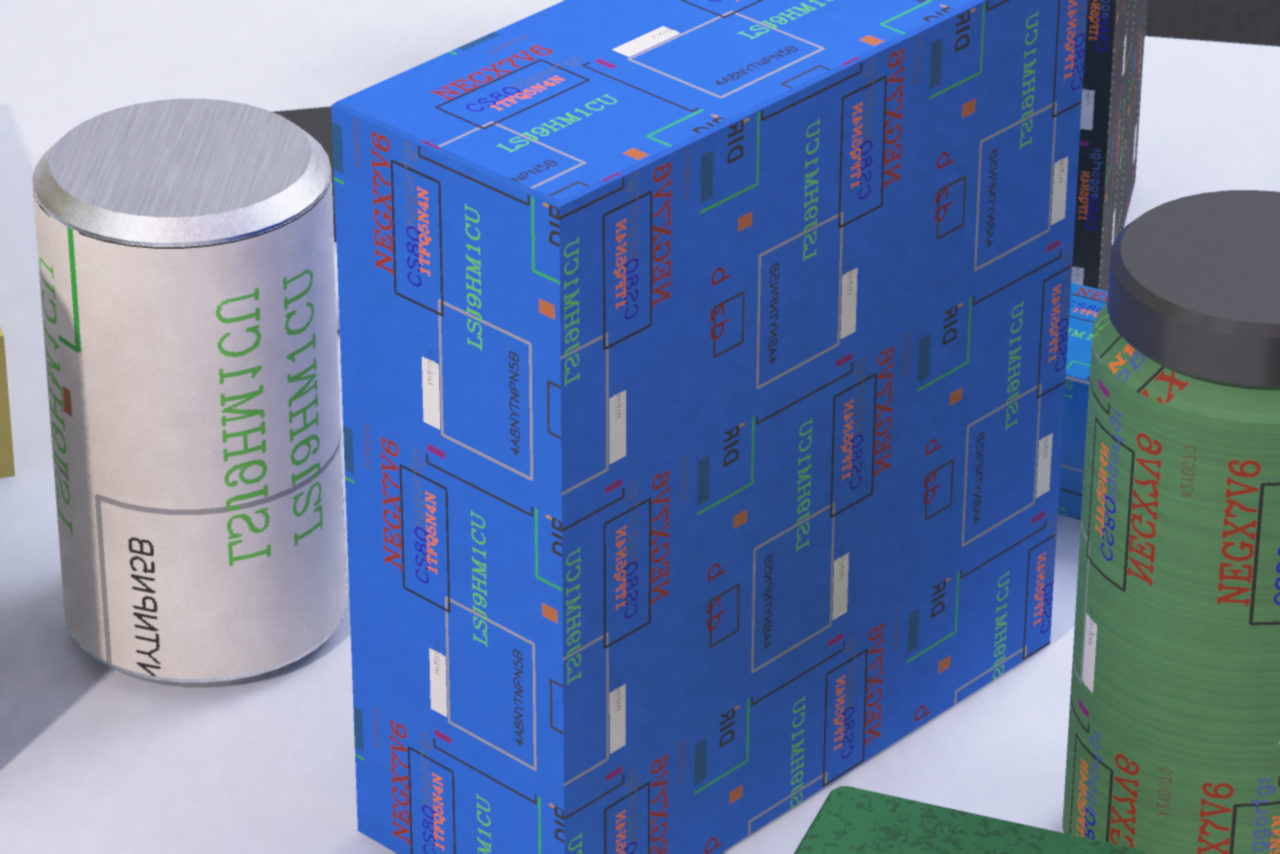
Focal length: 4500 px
The can at (193, 389) has a depth from the camera of 0.99 m.
The vector from the can at (193, 389) to pixel (403, 362) has a length of 0.09 m.
Pixel (206, 105) is at a depth of 1.02 m.
